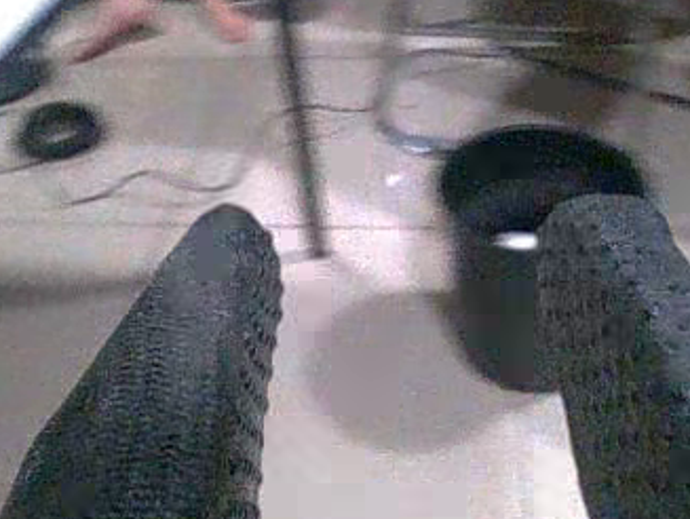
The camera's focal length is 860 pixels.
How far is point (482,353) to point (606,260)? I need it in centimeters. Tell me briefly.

Best guess: 99.6 centimetres.

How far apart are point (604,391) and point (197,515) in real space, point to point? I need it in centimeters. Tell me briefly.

Just about 3.9 centimetres.

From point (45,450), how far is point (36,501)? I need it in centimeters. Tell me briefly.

I'd say 0.5 centimetres.

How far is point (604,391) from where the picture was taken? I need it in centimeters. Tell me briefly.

About 8.1 centimetres from the camera.

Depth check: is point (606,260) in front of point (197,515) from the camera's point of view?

no

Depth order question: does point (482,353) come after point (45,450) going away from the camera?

yes

